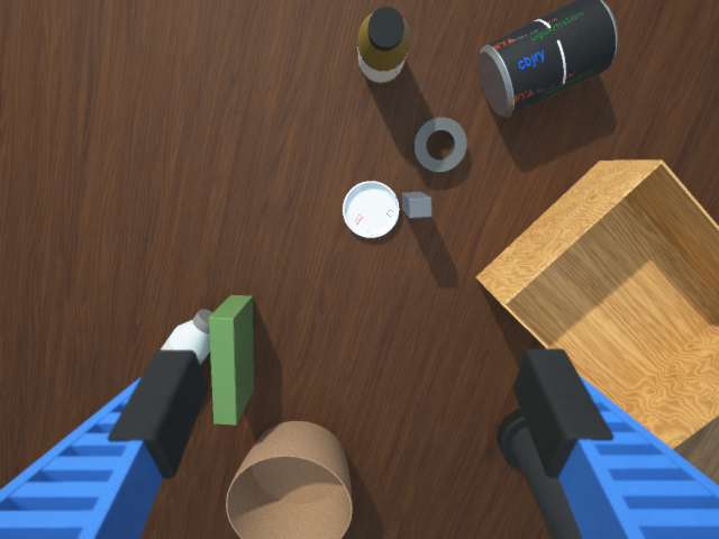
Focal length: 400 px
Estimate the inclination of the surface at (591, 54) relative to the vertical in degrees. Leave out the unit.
64
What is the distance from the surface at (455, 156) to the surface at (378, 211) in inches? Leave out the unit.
4.2
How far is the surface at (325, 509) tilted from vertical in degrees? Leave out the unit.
10
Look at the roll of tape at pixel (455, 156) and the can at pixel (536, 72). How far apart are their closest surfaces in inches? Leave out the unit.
1.5
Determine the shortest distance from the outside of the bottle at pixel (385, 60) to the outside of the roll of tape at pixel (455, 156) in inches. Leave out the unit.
2.3
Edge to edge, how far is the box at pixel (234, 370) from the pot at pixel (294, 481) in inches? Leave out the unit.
2.0
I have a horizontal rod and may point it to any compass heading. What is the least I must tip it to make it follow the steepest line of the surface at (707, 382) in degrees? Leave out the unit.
90
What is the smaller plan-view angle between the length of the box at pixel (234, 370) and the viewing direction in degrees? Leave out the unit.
0
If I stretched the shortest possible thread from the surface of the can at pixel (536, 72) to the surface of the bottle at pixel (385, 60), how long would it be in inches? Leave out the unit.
3.0
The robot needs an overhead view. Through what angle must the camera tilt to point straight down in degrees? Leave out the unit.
15
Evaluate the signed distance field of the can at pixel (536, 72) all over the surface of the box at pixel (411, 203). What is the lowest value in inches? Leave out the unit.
4.5
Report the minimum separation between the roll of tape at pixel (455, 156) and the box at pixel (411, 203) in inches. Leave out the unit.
1.0
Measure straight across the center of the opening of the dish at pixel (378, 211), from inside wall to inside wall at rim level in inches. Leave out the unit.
2.5
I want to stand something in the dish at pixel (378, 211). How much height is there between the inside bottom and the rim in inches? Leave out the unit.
0.3
